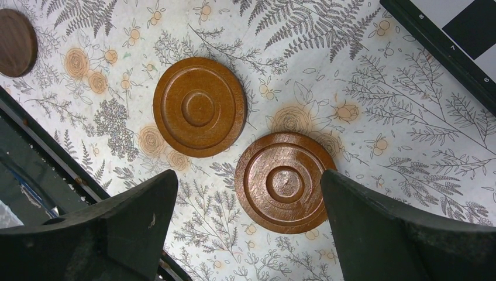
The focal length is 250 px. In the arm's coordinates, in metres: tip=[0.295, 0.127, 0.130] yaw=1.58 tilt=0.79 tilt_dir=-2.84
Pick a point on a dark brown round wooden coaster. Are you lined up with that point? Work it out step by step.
Dark brown round wooden coaster: pixel (199, 99)
Going straight down, the gripper lands at: (281, 147)
Gap right in the image ≈ -0.093 m
Gap up in the image ≈ 0.050 m
Image right, in the arm's axes = (cos(yaw), sin(yaw)) = (cos(1.58), sin(1.58)) = (-0.009, 1.000)
Image up, in the arm's axes = (-sin(yaw), cos(yaw)) = (-1.000, -0.009)
Move = gap right · image right + gap up · image up = -0.093 · (-0.009, 1.000) + 0.050 · (-1.000, -0.009) = (-0.049, -0.093) m
Target = tip + move = (0.295, 0.127) + (-0.049, -0.093) = (0.246, 0.034) m
Length of the move = √((-0.049)² + (-0.093)²) = 0.105 m
Lined up (within 0.02 m)? 0.105 ≥ 0.02, so no
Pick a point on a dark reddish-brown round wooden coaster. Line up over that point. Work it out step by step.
Dark reddish-brown round wooden coaster: pixel (285, 161)
Going straight down, the gripper lands at: (281, 147)
Gap right in the image ≈ 0.004 m
Gap up in the image ≈ -0.015 m
Image right, in the arm's axes = (cos(yaw), sin(yaw)) = (cos(1.58), sin(1.58)) = (-0.009, 1.000)
Image up, in the arm's axes = (-sin(yaw), cos(yaw)) = (-1.000, -0.009)
Move = gap right · image right + gap up · image up = 0.004 · (-0.009, 1.000) + (-0.015) · (-1.000, -0.009) = (0.015, 0.004) m
Target = tip + move = (0.295, 0.127) + (0.015, 0.004) = (0.310, 0.131) m
Length of the move = √(0.015² + 0.004²) = 0.016 m
Lined up before moving (within 0.02 m)? 0.016 < 0.02, so yes
